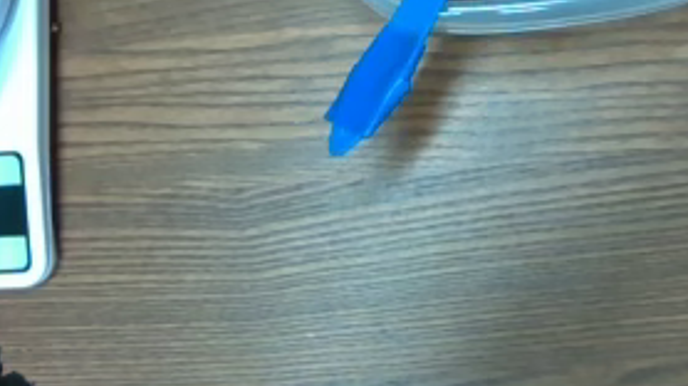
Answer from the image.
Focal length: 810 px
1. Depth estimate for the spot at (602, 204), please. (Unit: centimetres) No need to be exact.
Estimated at 35 centimetres.
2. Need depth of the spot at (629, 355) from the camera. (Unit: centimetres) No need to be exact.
The spot at (629, 355) sits about 35 centimetres away.
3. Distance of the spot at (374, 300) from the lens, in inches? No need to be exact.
Its depth is about 14 inches.
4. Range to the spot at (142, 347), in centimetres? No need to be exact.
39 centimetres or so.
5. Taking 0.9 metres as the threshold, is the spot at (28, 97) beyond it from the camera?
No.
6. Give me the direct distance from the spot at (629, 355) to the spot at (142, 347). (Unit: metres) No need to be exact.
About 0.22 metres apart.
